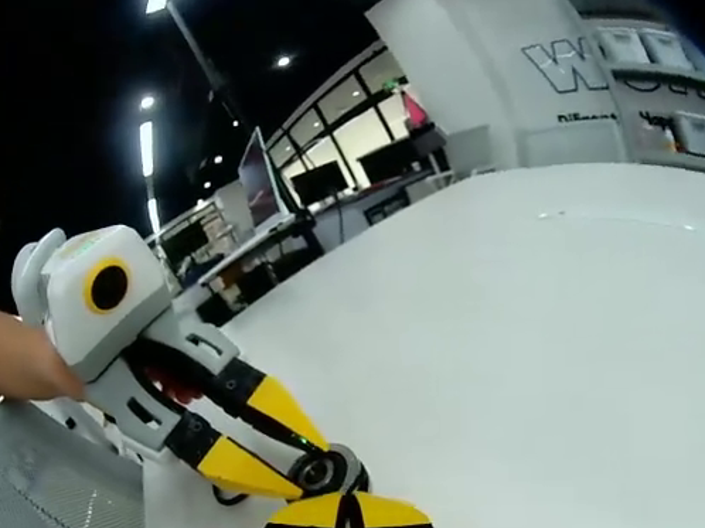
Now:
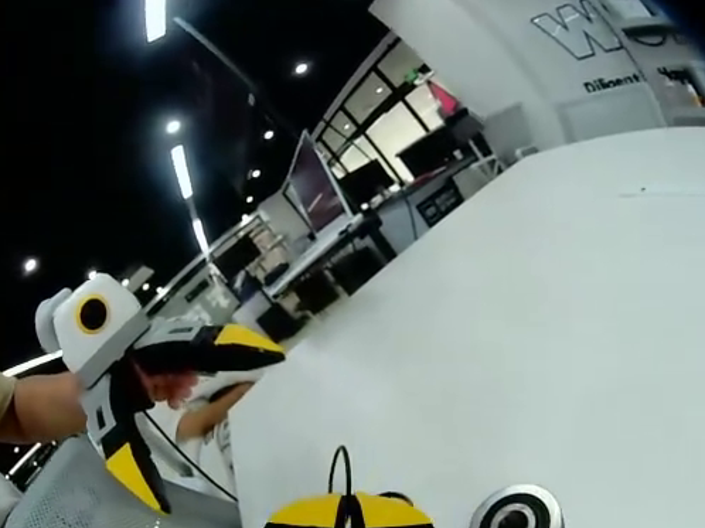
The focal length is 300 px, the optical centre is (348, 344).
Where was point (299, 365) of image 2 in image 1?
hidden
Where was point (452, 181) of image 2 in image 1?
[404, 191]
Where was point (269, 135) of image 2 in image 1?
[235, 124]
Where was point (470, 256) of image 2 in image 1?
[378, 261]
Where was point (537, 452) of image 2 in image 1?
[367, 424]
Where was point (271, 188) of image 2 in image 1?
[228, 177]
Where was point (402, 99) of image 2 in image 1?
[375, 106]
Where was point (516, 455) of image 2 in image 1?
[349, 424]
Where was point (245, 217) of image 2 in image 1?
[200, 202]
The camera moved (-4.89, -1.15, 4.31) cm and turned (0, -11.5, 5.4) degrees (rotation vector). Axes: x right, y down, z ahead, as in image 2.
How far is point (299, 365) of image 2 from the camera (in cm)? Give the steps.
Same point in image 1: hidden, so can't triangulate
Depth by eye ~ 45.5 cm
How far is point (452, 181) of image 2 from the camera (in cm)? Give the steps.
Same point in image 1: (404, 191)
Lens distortion: too large to triangulate
Depth by eye ~ 174.1 cm
